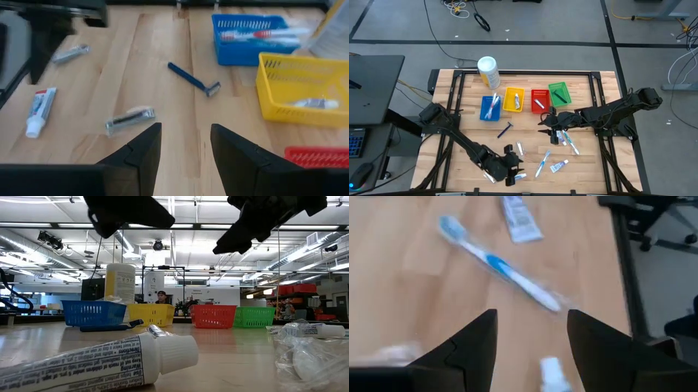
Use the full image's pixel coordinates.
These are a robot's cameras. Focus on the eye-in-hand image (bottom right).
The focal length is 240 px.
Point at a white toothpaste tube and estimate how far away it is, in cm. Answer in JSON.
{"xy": [554, 385], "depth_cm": 18.6}
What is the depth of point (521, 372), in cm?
20.4
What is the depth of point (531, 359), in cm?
21.1
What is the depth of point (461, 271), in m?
0.249
